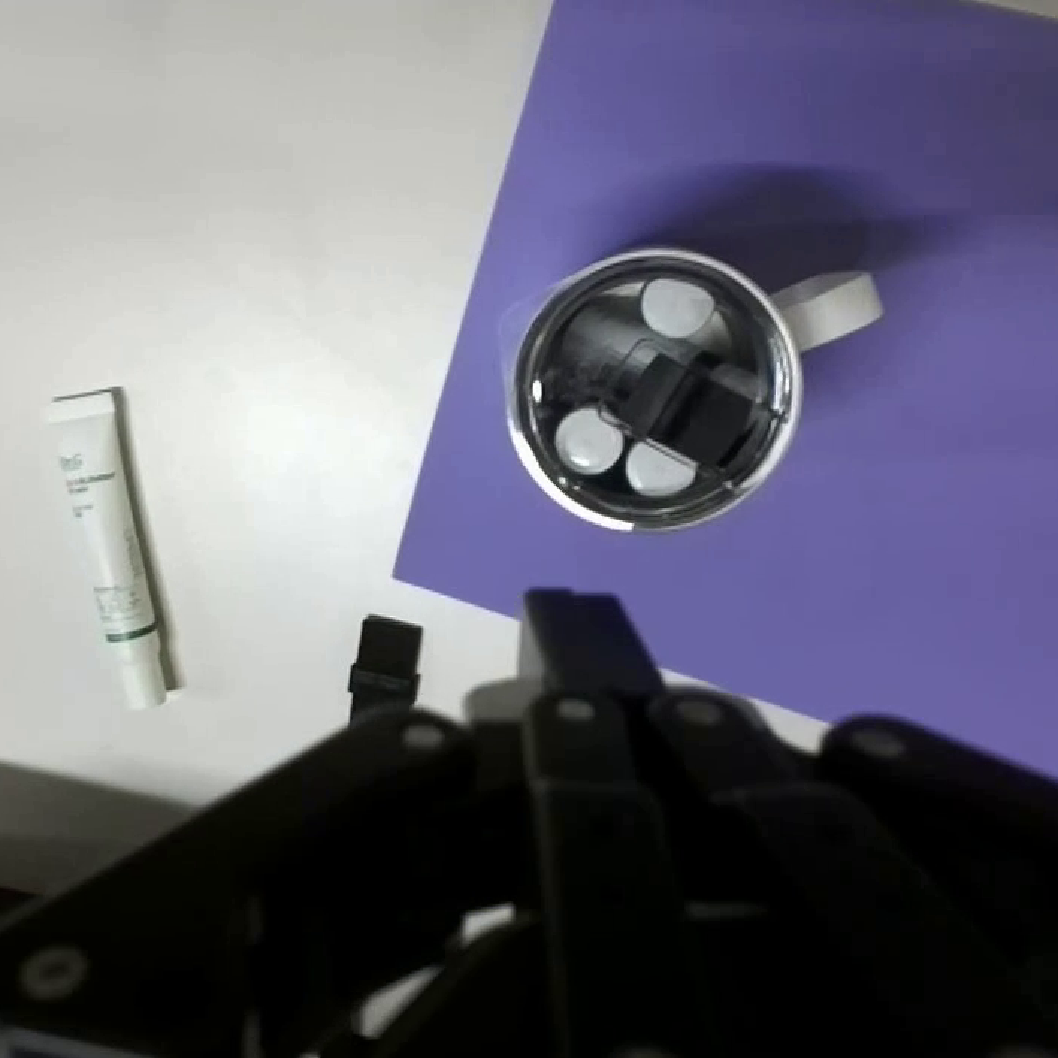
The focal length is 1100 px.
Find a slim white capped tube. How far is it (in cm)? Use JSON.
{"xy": [108, 546], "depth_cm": 48.4}
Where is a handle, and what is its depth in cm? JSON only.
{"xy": [830, 311], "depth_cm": 33.3}
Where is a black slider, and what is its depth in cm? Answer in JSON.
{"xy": [706, 411], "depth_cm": 33.2}
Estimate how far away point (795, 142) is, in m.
0.39
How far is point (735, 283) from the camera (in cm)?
31.7
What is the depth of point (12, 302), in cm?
48.2
